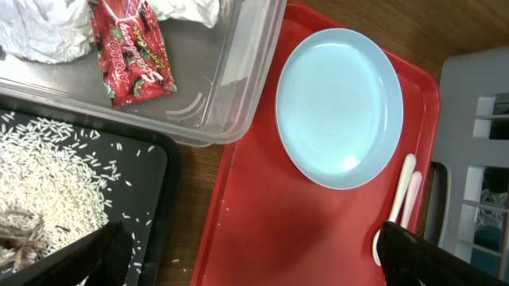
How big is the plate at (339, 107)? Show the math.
Actual size ≈ 18.3 cm
Edges: (339, 28), (339, 189)
Apparent size = 189 − 28 = 161 px
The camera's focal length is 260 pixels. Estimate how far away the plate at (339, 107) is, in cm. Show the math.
Depth = focal length × actual size ÷ apparent size = 260 × 18.3 ÷ 161 = 29.6 cm
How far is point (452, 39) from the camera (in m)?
0.40
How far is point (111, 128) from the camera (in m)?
0.22
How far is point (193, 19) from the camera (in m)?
0.22
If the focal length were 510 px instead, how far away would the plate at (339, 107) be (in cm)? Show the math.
Depth = focal length × actual size ÷ apparent size = 510 × 18.3 ÷ 161 = 58.0 cm
